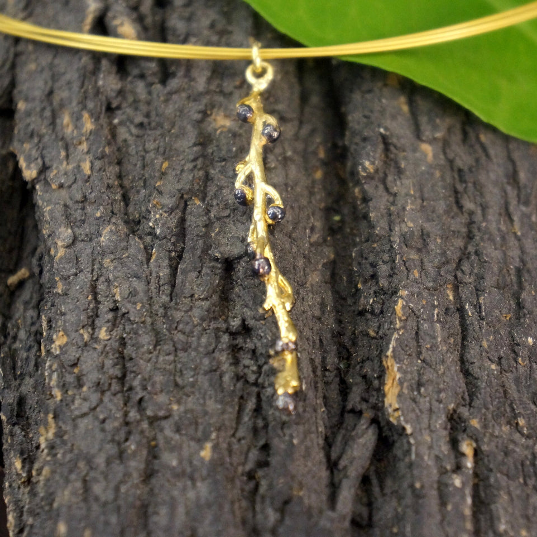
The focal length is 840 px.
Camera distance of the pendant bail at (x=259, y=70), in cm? 11.6
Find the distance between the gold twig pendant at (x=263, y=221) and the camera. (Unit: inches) 4.1
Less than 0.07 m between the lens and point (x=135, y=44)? No
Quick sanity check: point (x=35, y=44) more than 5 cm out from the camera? Yes
